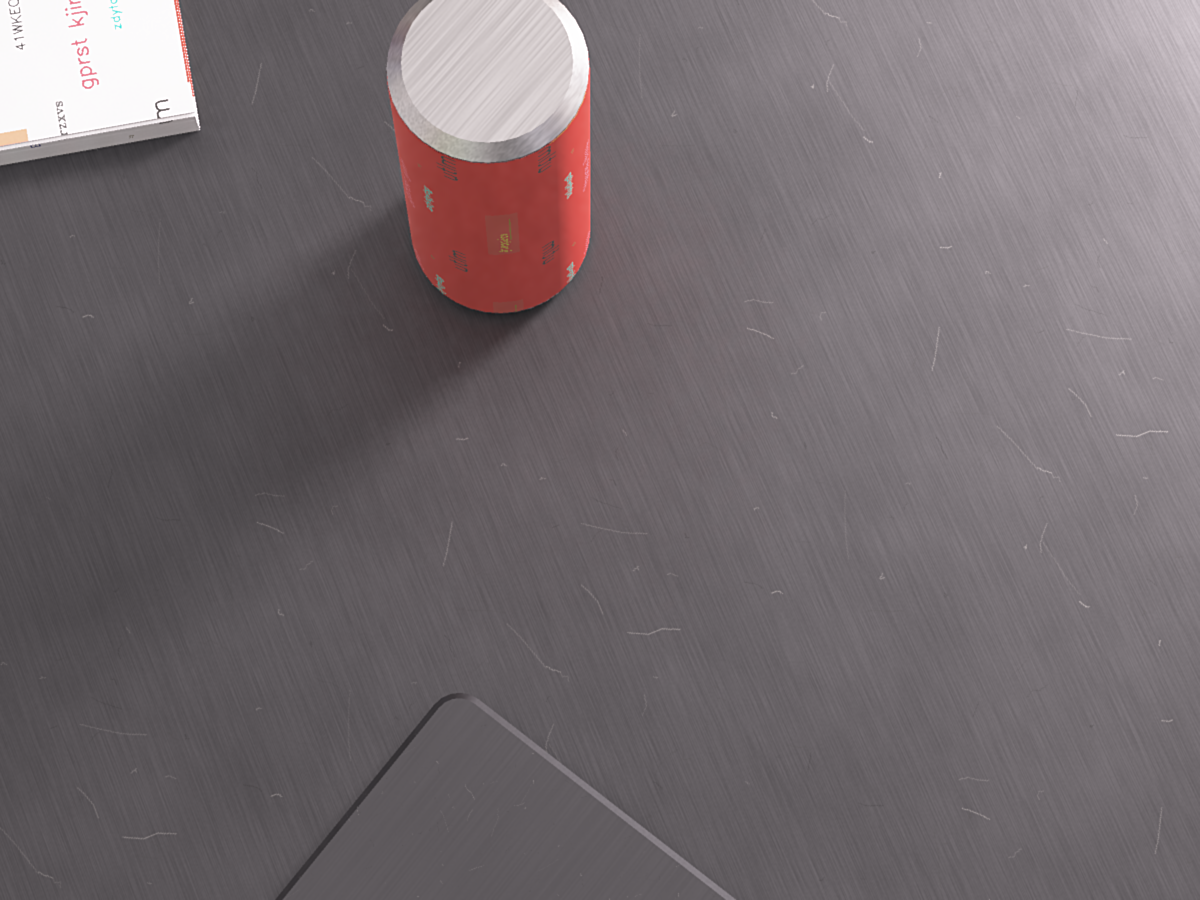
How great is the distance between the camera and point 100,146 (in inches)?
40.59

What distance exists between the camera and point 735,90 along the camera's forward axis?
1.037 meters

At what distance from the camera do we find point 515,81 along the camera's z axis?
0.894 metres

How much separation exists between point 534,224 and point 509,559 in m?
0.107

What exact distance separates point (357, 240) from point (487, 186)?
122 mm

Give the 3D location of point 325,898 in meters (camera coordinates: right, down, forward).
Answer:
(-0.077, 0.125, 0.958)

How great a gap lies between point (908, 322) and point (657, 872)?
7.18 inches

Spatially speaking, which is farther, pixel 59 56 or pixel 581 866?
pixel 59 56

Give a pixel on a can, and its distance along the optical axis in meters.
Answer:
(493, 147), 0.890 meters

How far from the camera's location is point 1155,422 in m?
1.009

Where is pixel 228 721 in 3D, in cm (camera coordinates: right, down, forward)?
(-10.6, 7.8, 98.4)

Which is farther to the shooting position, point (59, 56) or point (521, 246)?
point (59, 56)

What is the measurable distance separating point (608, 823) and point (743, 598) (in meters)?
0.079

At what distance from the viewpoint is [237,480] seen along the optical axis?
39.51 inches

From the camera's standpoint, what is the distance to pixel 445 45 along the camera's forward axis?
89.7 centimetres

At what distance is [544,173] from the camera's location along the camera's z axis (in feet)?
2.994

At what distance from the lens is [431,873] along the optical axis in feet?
3.150

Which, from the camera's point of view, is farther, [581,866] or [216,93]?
[216,93]
